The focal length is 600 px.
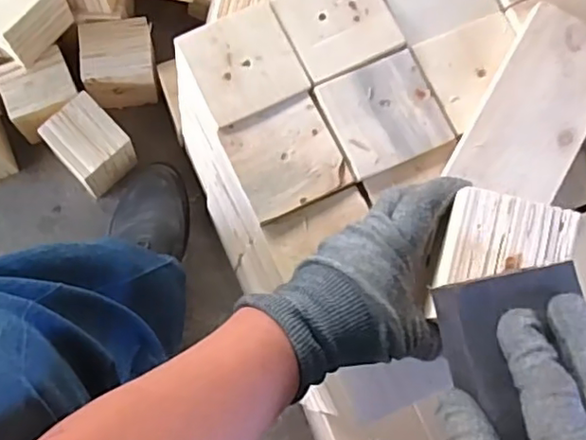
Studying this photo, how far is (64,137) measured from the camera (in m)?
0.705

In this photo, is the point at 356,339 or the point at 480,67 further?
the point at 480,67

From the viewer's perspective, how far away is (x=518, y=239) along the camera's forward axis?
1.368ft

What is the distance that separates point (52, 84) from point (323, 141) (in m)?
0.397

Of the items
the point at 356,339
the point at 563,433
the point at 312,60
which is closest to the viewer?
the point at 563,433

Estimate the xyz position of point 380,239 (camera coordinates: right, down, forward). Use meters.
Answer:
(0.055, 0.014, 0.412)

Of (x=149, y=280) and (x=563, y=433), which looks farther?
(x=149, y=280)

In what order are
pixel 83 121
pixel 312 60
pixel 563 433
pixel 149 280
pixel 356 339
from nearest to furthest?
pixel 563 433
pixel 356 339
pixel 312 60
pixel 149 280
pixel 83 121

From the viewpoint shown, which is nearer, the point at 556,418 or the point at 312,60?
the point at 556,418

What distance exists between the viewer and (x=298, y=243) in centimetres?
50.4

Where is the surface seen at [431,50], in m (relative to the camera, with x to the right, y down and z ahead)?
(0.115, -0.146, 0.559)

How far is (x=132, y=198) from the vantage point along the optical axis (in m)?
0.744

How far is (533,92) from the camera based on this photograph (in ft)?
1.796

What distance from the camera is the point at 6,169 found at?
74.7 centimetres

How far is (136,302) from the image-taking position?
0.577 m

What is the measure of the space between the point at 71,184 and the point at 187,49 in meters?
0.347

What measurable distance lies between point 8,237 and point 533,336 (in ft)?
2.172

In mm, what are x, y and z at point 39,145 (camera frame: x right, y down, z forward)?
(-347, -103, 775)

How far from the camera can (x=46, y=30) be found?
71.0 cm

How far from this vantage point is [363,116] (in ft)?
1.750

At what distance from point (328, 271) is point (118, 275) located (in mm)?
231

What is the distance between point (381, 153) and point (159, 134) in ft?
1.381

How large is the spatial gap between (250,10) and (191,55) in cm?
6.7
